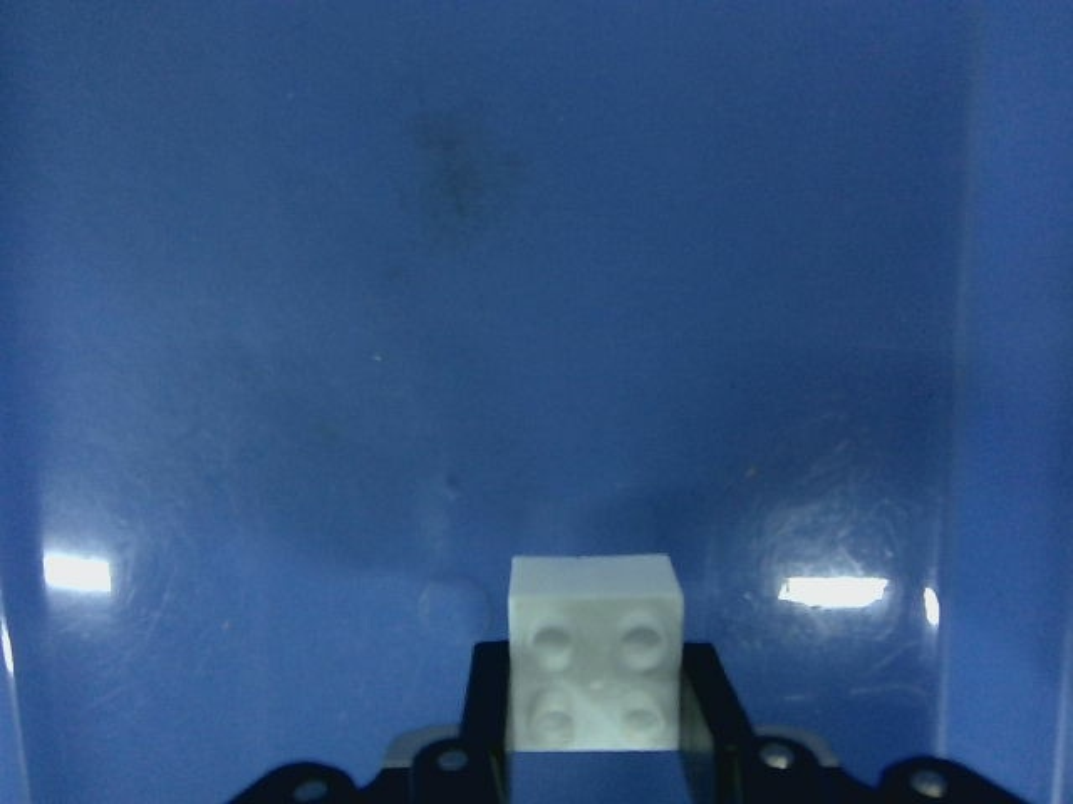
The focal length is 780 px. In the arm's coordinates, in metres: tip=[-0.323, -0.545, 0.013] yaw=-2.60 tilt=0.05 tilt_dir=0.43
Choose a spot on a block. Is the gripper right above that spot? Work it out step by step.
Block: at (594, 618)
Going straight down, the gripper lands at: (599, 646)
Error right in the picture ≈ -0.001 m
Error up in the picture ≈ 0.022 m
Picture right, in the arm's axes = (cos(yaw), sin(yaw)) = (cos(-2.60), sin(-2.60)) = (-0.857, -0.516)
Picture up, in the arm's axes = (-sin(yaw), cos(yaw)) = (0.516, -0.857)
Move = error right · picture right + error up · picture up = -0.001 · (-0.857, -0.516) + 0.022 · (0.516, -0.857) = (0.012, -0.018) m
Target = tip + move = (-0.323, -0.545) + (0.012, -0.018) = (-0.311, -0.563) m
Distance to move = √(0.012² + (-0.018)²) = 0.022 m
Lined up (within 0.02 m)? 0.022 ≥ 0.02, so no
